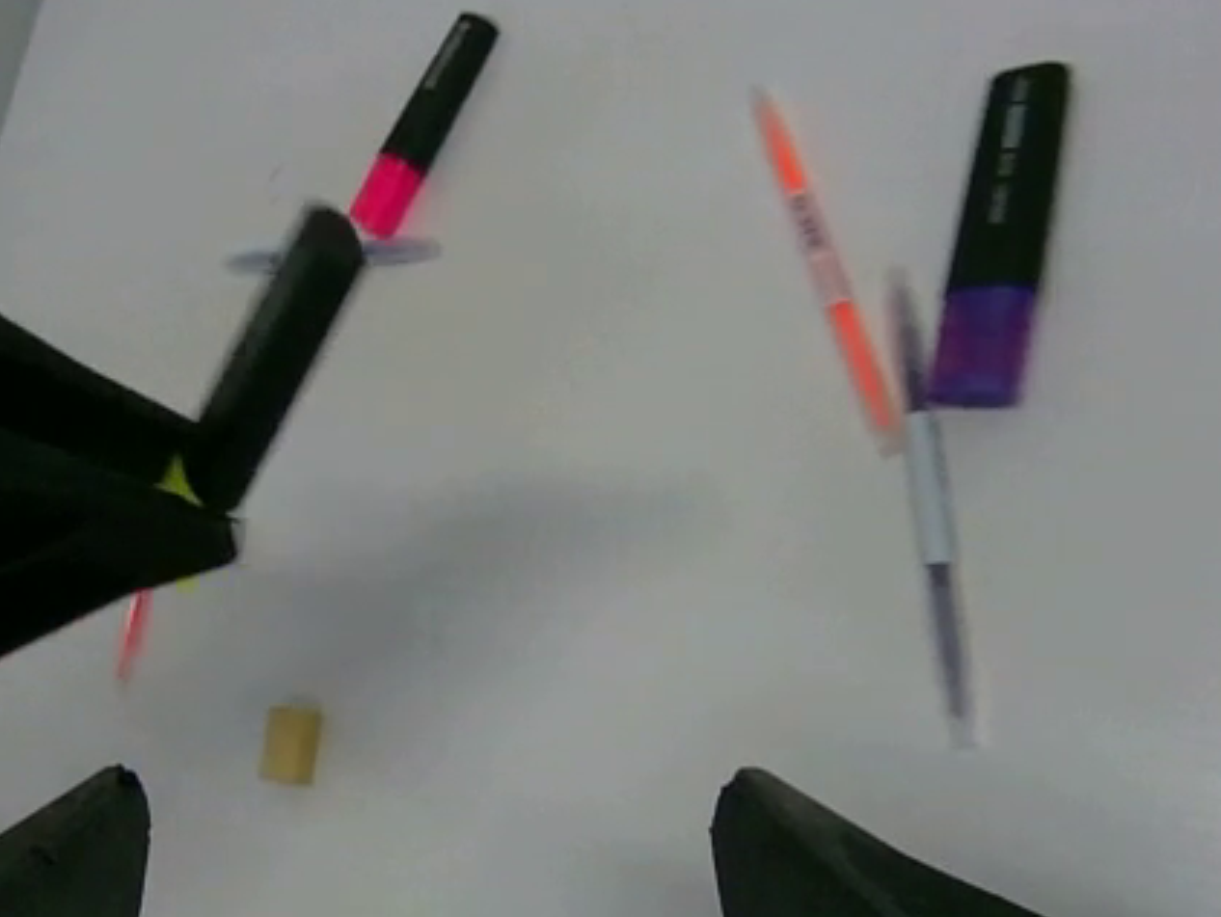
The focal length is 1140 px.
(1) Suppose a caption reads 'the purple-ended highlighter near (x=999, y=256) appears on the right side of the pink highlighter near (x=435, y=105)'. Is the caption in error?
Solution: No.
(2) An arm moving in from the image's left side grabs the first object it reaches horizontally. Which is it, the purple-ended highlighter near (x=999, y=256) or the pink highlighter near (x=435, y=105)?
Solution: The pink highlighter.
